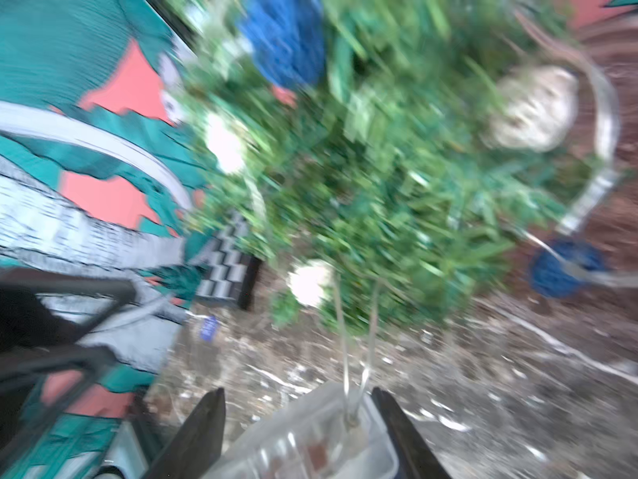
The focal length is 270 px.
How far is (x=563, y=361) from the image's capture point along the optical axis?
244 millimetres

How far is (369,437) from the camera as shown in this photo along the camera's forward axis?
83 millimetres

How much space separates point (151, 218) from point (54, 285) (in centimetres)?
48.4

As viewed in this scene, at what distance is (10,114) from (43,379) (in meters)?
0.547

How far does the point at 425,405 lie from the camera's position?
281 mm

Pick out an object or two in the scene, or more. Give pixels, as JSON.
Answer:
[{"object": "clear box", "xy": [314, 440]}]

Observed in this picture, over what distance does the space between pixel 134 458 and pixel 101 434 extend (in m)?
0.115

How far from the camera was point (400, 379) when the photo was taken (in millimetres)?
303

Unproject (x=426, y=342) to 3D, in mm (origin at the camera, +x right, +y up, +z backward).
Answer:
(117, -106, -306)

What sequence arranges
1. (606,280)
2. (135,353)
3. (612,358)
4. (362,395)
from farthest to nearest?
(135,353), (606,280), (612,358), (362,395)

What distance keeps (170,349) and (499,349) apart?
26.86 inches

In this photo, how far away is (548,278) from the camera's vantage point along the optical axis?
0.895 ft

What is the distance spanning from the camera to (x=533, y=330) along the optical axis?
26.3 centimetres

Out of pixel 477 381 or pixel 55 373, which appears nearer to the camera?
pixel 55 373

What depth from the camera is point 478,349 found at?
0.913 ft

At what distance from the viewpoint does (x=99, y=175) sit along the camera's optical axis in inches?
19.70

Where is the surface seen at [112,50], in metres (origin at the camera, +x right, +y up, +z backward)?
(-0.416, 0.353, -0.506)

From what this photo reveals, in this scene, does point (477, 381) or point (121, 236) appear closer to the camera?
point (477, 381)
